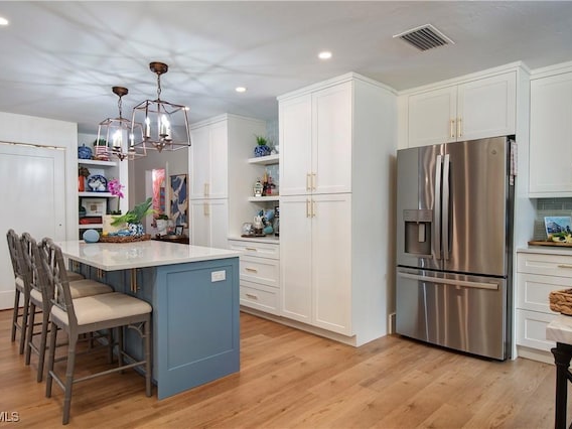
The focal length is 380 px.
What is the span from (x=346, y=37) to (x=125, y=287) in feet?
7.84

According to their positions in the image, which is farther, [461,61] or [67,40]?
[461,61]

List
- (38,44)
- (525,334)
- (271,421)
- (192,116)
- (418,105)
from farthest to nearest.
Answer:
(192,116), (418,105), (525,334), (38,44), (271,421)

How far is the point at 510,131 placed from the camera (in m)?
3.06

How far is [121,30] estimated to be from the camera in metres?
2.37

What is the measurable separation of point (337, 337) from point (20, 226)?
3.98 metres

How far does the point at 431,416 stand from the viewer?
7.27ft

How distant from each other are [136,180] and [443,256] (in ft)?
19.3

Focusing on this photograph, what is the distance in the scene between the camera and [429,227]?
329 cm

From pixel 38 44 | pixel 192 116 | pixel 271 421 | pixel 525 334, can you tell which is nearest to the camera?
pixel 271 421

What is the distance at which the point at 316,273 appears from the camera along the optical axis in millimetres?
3537

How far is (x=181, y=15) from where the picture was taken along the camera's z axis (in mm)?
2220

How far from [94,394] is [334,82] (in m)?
3.02

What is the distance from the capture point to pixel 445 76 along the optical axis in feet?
10.8

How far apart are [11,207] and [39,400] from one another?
3.02 m

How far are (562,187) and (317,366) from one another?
239 centimetres

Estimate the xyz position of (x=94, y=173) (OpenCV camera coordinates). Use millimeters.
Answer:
(-2867, -609, 5516)

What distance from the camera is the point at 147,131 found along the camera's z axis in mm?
2744

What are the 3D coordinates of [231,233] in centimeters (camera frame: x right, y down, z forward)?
(-66, 22, 451)

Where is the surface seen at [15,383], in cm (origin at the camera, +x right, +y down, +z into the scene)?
(-186, 116, 252)

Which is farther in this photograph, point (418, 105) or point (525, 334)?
point (418, 105)

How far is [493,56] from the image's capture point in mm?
2908

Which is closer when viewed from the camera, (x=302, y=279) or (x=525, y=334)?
(x=525, y=334)
